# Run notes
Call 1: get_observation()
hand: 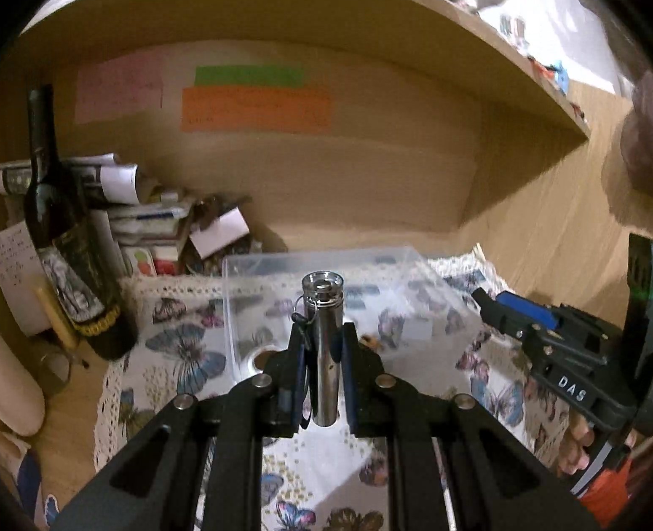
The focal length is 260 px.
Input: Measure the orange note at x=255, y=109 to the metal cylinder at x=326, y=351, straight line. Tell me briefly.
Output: roughly 0.312 metres
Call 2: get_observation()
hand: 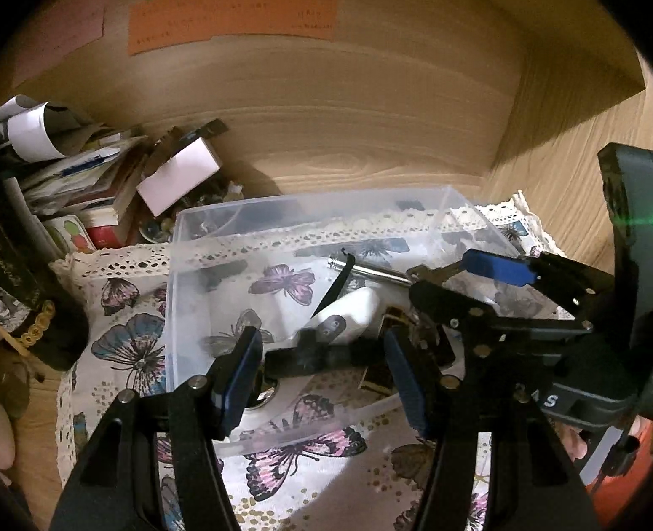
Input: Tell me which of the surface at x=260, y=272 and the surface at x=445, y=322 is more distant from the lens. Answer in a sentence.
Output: The surface at x=260, y=272 lies farther out.
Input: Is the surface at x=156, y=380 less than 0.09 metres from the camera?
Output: no
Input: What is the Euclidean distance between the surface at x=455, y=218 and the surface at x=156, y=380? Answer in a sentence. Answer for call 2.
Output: They're about 0.302 metres apart.
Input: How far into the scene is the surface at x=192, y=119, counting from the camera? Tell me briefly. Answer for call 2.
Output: Approximately 0.207 metres.
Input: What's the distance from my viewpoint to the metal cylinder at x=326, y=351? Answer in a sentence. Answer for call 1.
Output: The camera is 0.109 metres from the metal cylinder at x=326, y=351.
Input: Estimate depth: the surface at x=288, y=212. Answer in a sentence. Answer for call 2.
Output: Its depth is about 0.208 metres.
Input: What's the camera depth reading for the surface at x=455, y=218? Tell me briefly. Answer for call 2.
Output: 0.242 metres or so.
